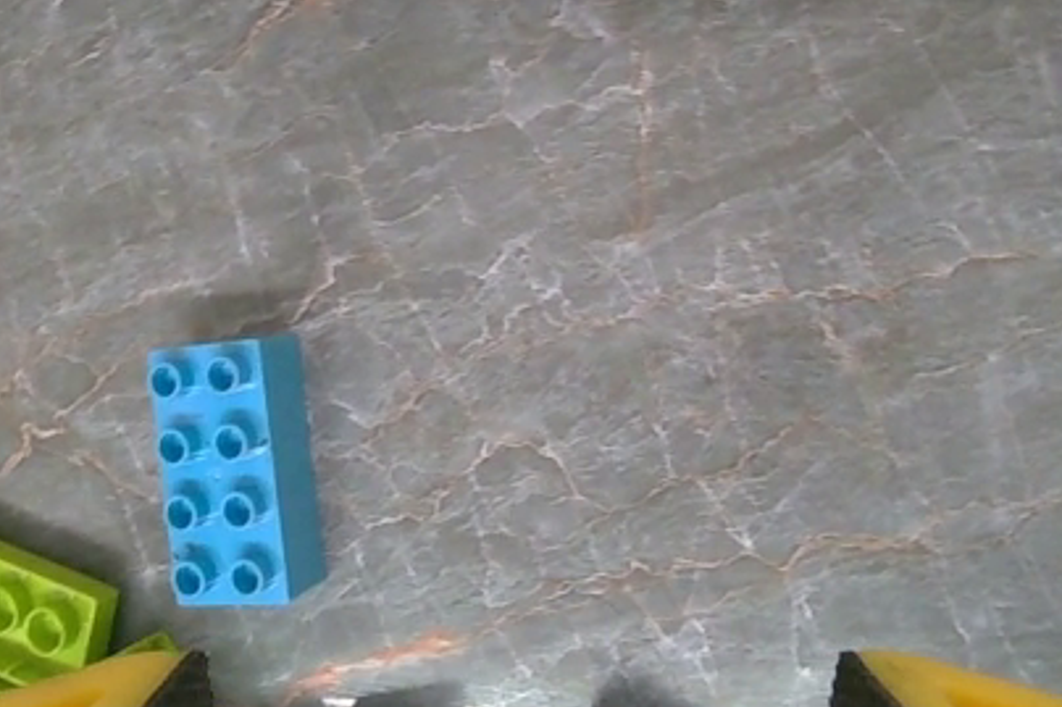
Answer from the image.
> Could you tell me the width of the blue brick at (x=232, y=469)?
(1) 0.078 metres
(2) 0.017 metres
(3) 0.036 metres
3
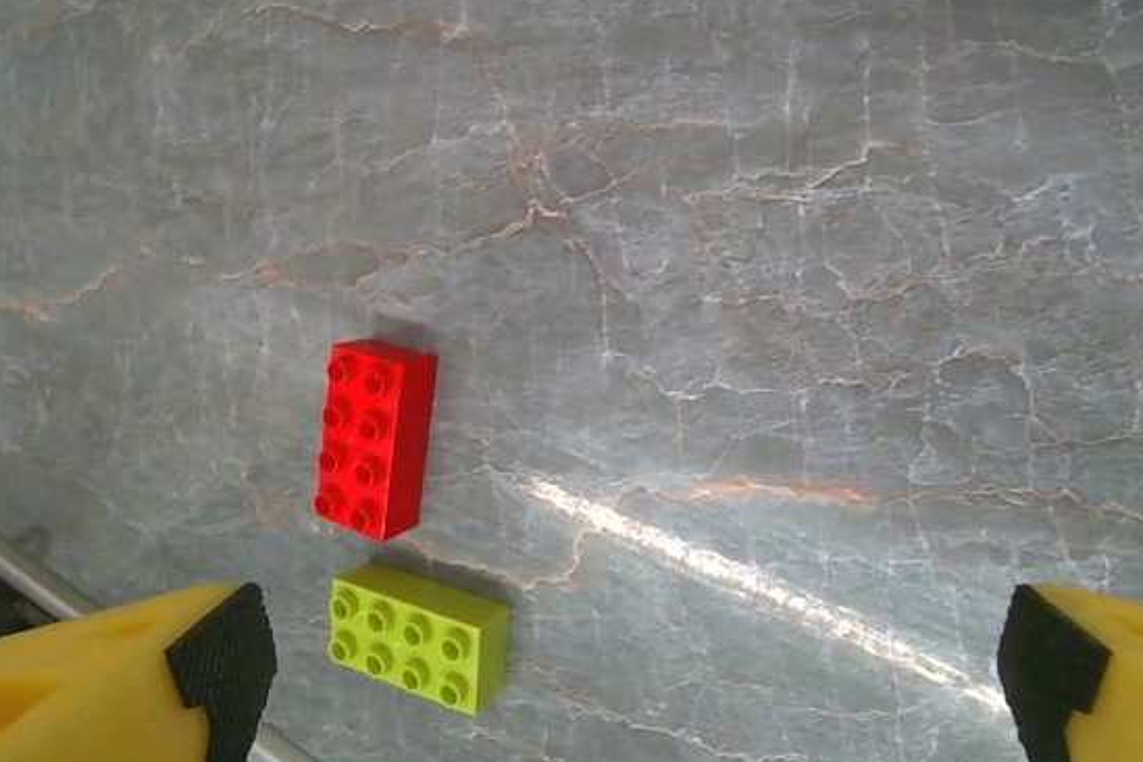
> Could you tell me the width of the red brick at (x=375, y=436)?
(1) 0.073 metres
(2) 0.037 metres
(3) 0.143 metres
2
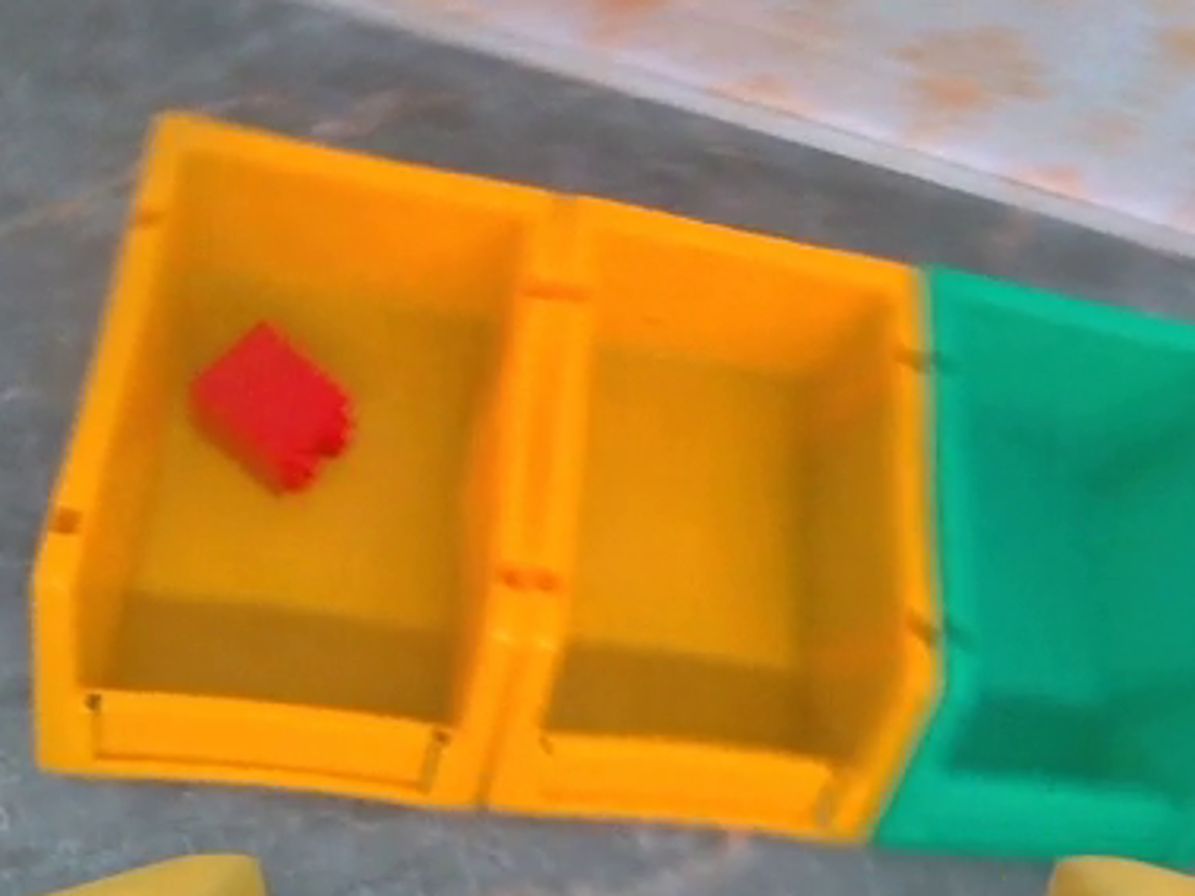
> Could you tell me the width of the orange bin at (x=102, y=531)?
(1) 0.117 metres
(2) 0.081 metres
1
